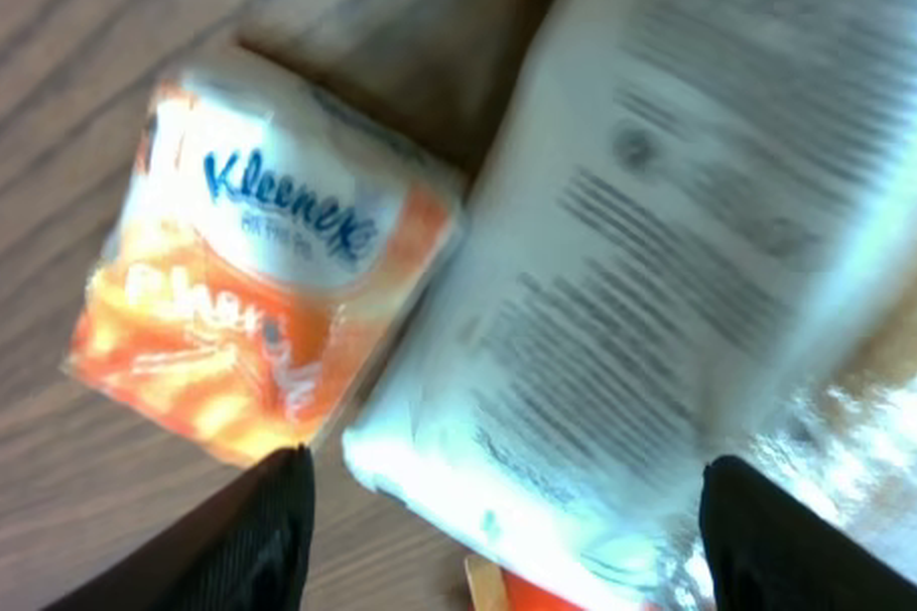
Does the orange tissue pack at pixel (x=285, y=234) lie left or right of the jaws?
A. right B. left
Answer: B
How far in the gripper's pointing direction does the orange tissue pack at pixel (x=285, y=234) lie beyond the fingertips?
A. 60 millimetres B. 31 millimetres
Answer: B
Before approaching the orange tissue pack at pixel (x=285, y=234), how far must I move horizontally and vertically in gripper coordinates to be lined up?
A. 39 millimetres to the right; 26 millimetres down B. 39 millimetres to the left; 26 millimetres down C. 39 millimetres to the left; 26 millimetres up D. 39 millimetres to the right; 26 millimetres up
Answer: C
